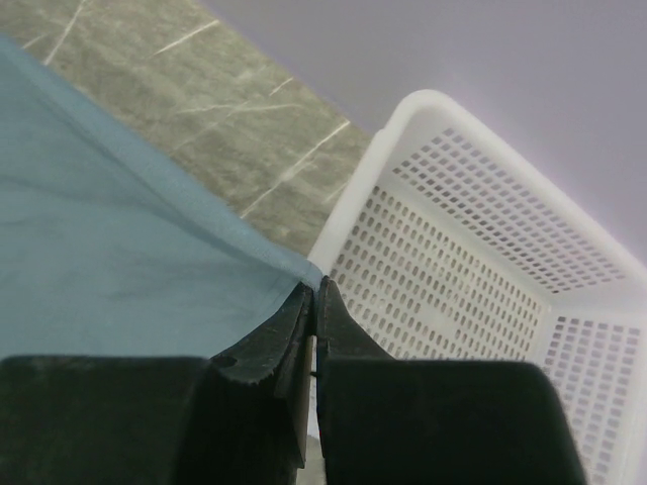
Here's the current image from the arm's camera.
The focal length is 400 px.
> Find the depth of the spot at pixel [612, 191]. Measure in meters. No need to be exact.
0.32 meters.
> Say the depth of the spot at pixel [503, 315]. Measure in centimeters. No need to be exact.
44 centimeters.
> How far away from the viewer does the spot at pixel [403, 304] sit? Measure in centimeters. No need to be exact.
39 centimeters.
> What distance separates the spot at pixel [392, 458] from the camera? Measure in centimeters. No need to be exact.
3 centimeters.
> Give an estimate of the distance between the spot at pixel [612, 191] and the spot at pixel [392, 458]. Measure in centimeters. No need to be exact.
37 centimeters.
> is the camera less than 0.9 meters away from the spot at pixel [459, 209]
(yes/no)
Yes.
